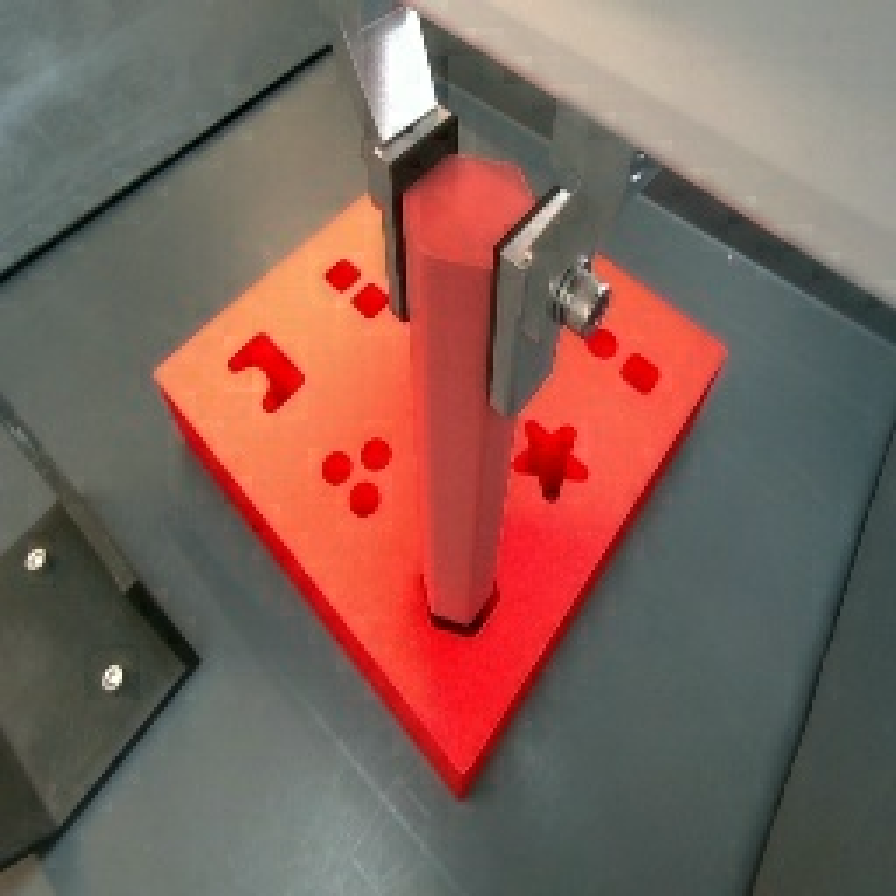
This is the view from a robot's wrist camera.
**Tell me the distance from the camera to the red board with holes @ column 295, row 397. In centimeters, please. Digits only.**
29.1

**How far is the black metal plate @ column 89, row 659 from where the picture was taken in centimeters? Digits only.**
27.4

